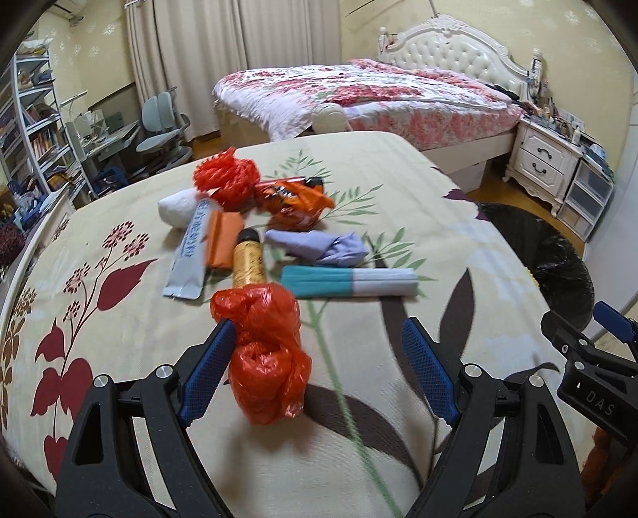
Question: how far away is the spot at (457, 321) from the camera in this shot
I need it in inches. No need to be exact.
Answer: Estimated at 6 in.

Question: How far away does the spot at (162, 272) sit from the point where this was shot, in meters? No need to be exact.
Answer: The spot at (162, 272) sits about 0.19 m away.

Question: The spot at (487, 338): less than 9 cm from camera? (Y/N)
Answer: N

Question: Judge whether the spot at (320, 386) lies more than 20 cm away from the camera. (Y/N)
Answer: N

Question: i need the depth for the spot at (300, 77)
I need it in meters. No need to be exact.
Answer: The depth is 1.13 m.

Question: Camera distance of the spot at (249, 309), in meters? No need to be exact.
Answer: The camera is 0.10 m from the spot at (249, 309).

